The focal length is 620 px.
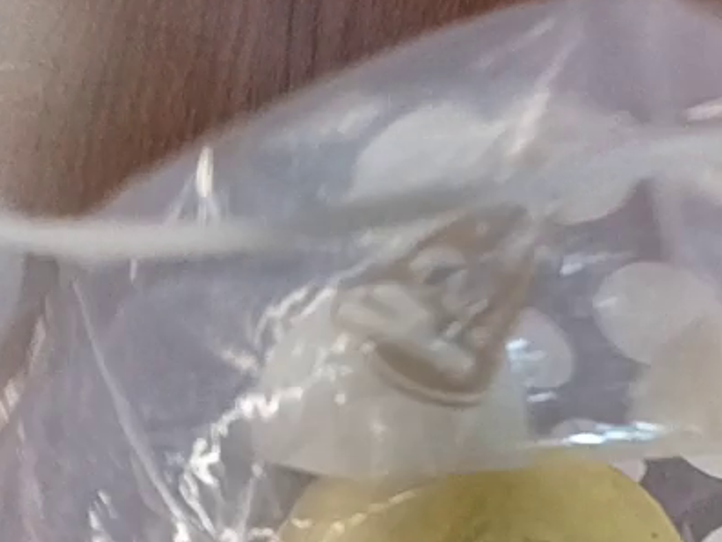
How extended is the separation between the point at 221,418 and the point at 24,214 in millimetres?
76

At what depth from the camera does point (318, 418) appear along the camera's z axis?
165 millimetres

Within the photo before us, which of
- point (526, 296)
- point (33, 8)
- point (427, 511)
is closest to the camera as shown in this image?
point (427, 511)

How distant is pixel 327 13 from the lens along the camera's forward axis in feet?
0.546

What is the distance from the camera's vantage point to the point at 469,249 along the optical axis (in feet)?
0.584

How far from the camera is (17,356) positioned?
0.147 meters

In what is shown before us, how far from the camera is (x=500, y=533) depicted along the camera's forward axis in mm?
68

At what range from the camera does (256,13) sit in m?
0.161

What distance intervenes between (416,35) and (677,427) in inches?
6.42

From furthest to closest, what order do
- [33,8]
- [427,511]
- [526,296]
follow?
[526,296] > [33,8] > [427,511]

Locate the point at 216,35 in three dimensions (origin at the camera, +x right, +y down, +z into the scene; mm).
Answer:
(-41, -64, 159)

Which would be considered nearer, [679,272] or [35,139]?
[35,139]

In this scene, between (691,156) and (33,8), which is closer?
(33,8)

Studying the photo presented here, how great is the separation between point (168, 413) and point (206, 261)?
41 millimetres

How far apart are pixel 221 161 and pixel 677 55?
0.537 feet

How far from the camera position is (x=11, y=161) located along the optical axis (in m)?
0.146

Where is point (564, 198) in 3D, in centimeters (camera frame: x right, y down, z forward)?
(6.4, -2.4, 18.7)

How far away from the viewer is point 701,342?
0.660 ft

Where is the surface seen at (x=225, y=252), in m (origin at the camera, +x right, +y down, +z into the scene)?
(-0.036, -0.005, 0.162)

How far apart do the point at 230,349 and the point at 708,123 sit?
7.29 inches

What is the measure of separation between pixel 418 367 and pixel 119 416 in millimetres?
84

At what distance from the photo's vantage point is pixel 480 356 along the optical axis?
0.582 feet

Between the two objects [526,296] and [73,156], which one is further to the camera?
[526,296]
